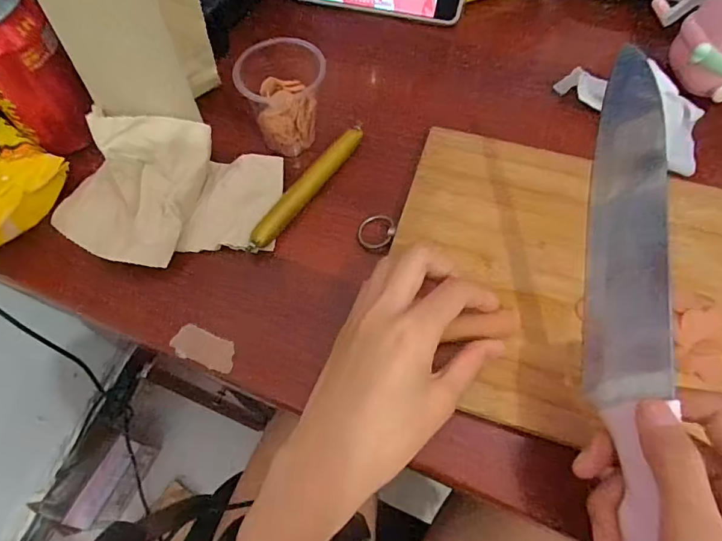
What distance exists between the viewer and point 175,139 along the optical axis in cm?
32.1

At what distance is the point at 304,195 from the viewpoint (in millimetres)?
338

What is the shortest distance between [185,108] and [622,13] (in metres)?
0.411

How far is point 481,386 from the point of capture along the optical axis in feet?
0.914

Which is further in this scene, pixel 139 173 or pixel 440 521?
pixel 440 521

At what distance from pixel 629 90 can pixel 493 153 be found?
12.7 cm

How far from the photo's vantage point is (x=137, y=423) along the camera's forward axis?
3.136ft

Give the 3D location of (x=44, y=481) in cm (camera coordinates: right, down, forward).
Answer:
(-60.6, 40.5, 82.8)

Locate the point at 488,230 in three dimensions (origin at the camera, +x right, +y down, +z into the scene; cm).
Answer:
(8.7, -2.8, 32.8)

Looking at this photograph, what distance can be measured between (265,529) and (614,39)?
51.3cm

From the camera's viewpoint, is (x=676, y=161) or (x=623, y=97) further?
(x=676, y=161)

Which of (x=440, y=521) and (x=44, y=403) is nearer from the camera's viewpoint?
(x=440, y=521)

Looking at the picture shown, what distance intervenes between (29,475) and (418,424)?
0.901 metres

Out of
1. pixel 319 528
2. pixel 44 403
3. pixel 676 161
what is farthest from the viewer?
pixel 44 403

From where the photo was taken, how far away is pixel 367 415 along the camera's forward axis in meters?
0.221

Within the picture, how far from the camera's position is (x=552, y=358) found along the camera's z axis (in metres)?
0.287

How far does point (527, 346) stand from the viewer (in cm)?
29.0

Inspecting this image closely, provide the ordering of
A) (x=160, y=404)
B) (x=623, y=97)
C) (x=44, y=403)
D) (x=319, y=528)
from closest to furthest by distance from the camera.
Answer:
(x=319, y=528) < (x=623, y=97) < (x=44, y=403) < (x=160, y=404)

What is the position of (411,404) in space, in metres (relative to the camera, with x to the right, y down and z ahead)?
(0.024, 0.065, 0.228)

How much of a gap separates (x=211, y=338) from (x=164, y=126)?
15.5 cm

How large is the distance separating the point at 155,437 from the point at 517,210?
928mm

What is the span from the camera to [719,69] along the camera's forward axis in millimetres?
375

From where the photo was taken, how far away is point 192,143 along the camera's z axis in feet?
1.073
